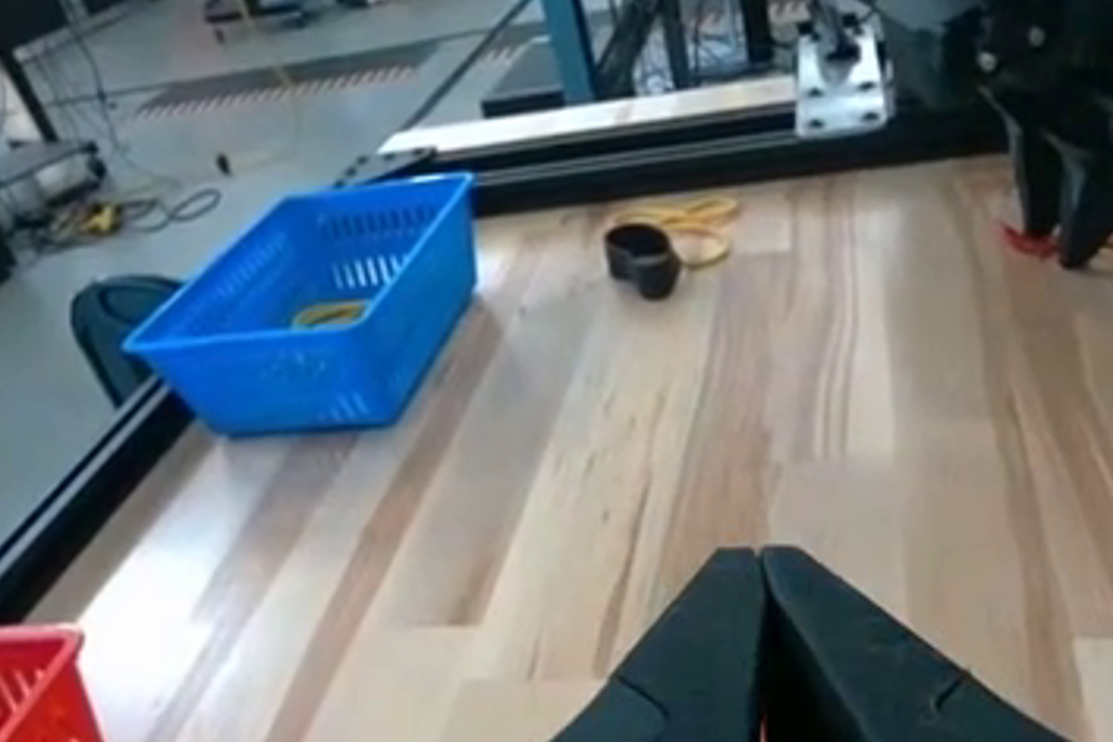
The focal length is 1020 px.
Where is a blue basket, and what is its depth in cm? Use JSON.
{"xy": [363, 243], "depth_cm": 53.9}
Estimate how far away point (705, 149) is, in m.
0.591
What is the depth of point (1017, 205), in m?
0.493
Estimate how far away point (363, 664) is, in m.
0.322
